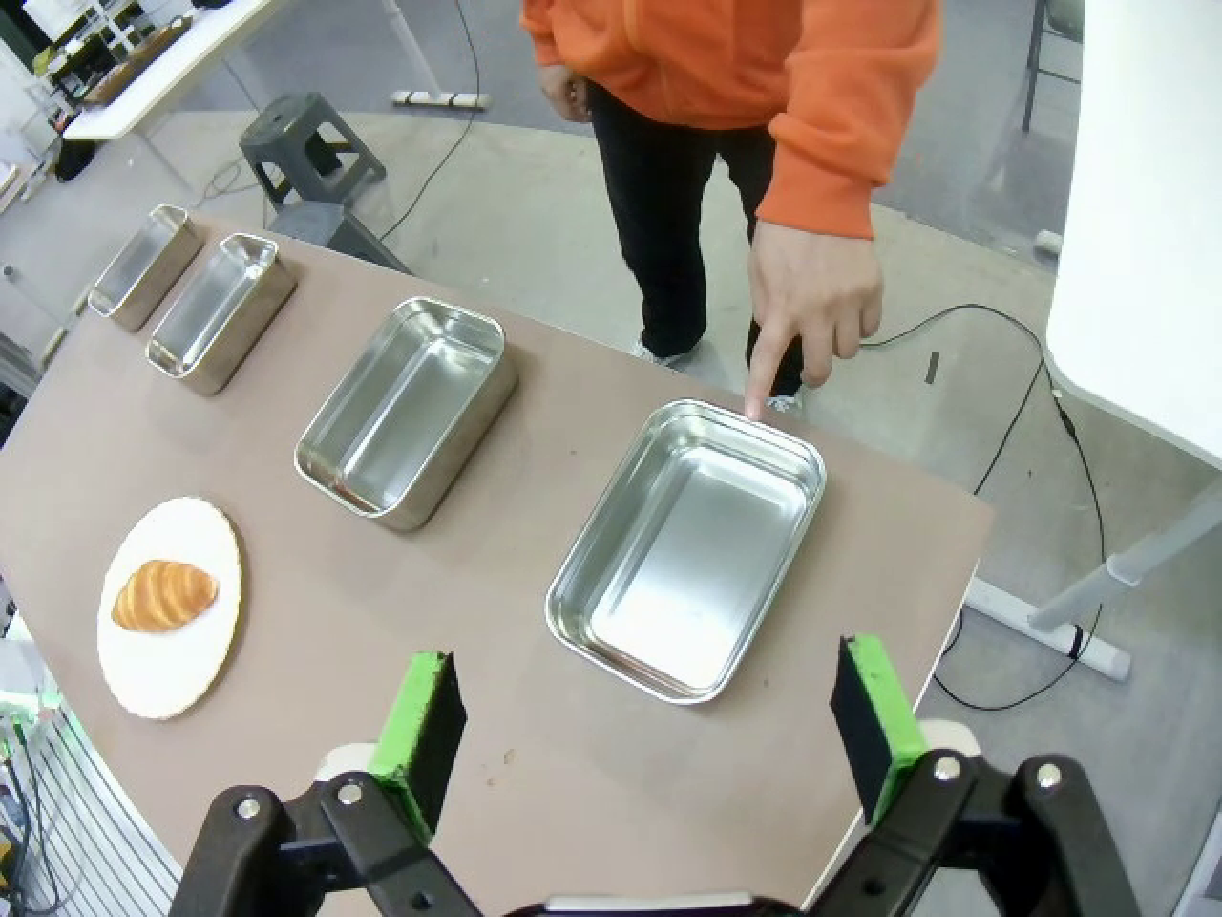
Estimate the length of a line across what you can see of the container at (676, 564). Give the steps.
Real span ~ 18.8 cm
Edges: (617, 676), (753, 423)
Span in pixels = sqrt((753 - 617)**2 + (676 - 423)**2) = 287 px
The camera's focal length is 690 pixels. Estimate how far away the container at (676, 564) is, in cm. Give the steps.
Depth = focal length * real span / span in pixels = 690 * 18.8 / 287 = 45.2 cm
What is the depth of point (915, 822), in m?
0.081
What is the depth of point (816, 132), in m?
0.389
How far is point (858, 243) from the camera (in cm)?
42.0
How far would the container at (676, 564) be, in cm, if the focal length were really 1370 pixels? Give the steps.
Depth = focal length * real span / span in pixels = 1370 * 18.8 / 287 = 89.7 cm
